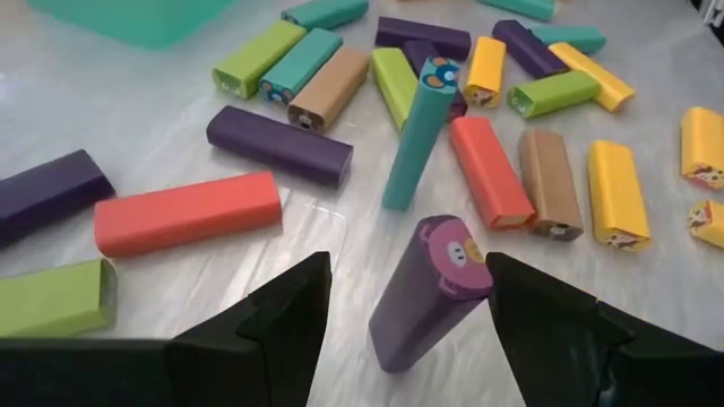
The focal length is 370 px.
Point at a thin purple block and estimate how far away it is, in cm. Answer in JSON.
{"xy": [398, 32], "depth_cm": 28.2}
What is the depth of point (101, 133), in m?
0.197
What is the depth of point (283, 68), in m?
0.231
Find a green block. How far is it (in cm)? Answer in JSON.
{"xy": [539, 96], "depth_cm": 25.2}
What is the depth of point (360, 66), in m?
0.246
